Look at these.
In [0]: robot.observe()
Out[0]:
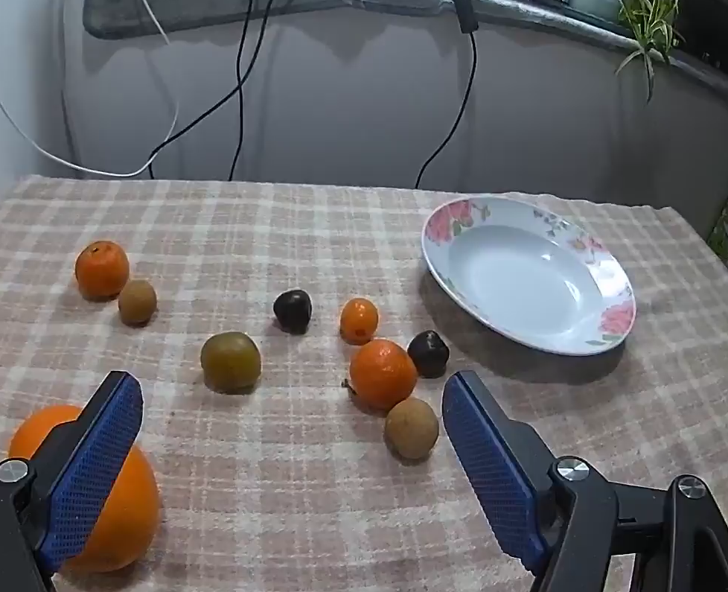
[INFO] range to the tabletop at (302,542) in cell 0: 0.189 meters.
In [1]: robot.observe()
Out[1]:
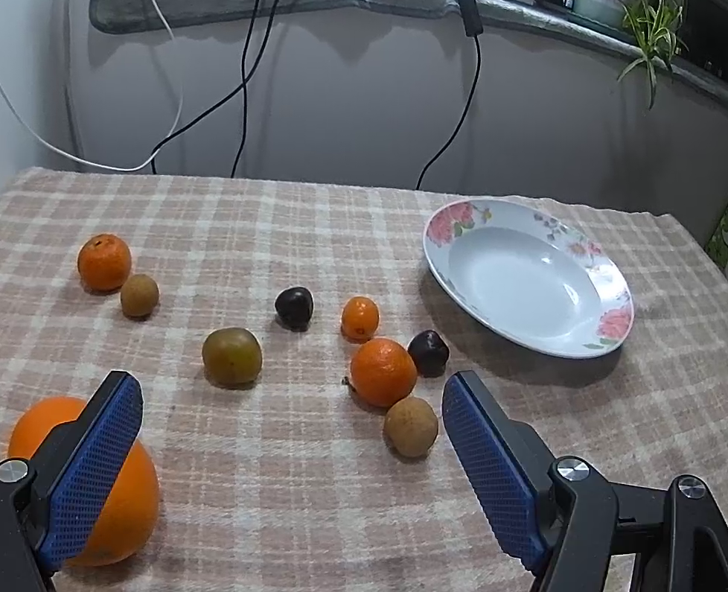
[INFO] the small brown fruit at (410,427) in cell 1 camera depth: 0.224 meters.
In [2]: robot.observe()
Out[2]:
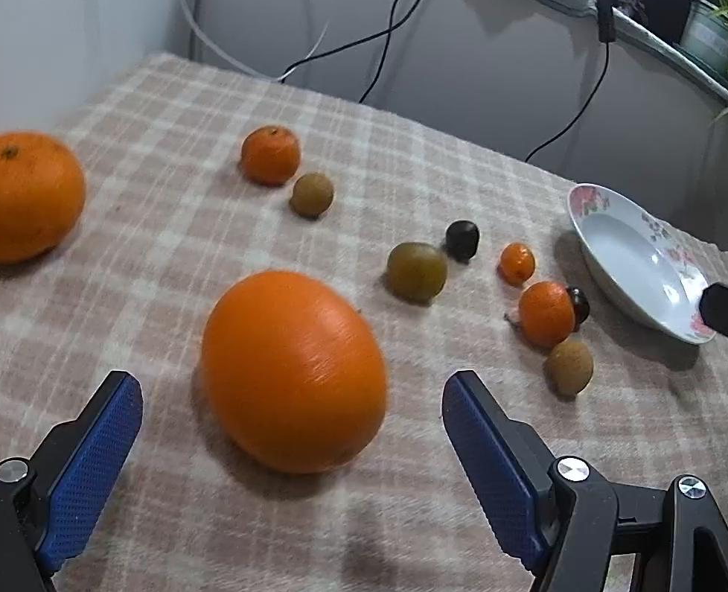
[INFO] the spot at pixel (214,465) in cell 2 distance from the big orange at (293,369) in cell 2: 0.058 meters.
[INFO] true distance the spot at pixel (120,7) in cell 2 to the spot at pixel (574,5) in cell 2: 0.509 meters.
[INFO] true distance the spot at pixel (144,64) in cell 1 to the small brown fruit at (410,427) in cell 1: 0.500 meters.
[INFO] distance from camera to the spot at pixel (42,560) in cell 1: 0.051 meters.
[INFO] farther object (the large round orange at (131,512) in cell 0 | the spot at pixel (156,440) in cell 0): The spot at pixel (156,440) in cell 0.
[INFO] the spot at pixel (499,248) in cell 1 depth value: 0.382 meters.
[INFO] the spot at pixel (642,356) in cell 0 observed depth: 0.315 meters.
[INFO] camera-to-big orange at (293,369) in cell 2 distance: 0.137 meters.
